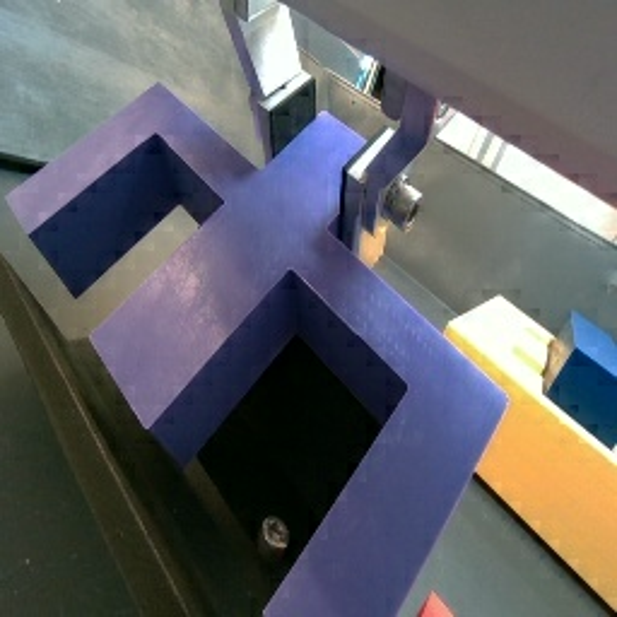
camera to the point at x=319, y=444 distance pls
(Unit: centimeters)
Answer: It's roughly 14.6 cm from the lens.
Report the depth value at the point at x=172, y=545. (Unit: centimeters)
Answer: Approximately 10.7 cm.
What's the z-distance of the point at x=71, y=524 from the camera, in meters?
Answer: Looks like 0.110 m.
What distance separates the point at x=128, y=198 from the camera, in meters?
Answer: 0.148 m, roughly.
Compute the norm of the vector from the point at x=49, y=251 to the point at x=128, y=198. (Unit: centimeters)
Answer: approx 3.2 cm
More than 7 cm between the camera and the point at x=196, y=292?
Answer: Yes
